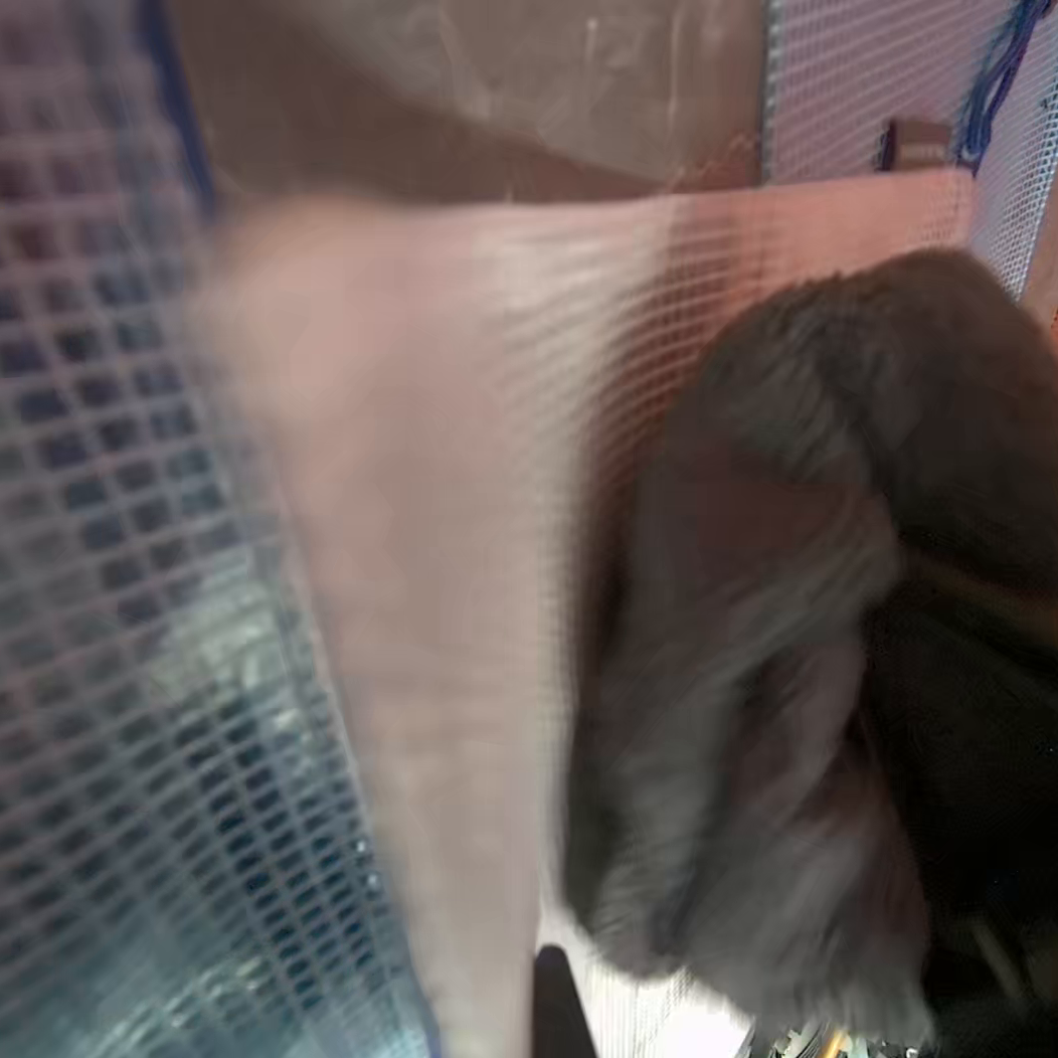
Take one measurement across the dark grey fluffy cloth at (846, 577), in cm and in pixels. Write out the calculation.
True span ≈ 11.3 cm
Edges: (699, 978), (965, 255)
Span in the image = √((965 − 699)² + (978 − 255)²) = 770 px
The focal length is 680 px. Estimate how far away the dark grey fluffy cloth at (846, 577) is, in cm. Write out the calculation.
Distance = focal length × true span / span in the image = 680 × 11.3 / 770 = 10.0 cm
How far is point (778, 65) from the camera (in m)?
0.102
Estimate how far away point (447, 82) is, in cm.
6.0
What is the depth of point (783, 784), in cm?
9.4
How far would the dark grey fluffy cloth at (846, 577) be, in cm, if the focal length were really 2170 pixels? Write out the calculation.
Distance = focal length × true span / span in the image = 2170 × 11.3 / 770 = 31.8 cm
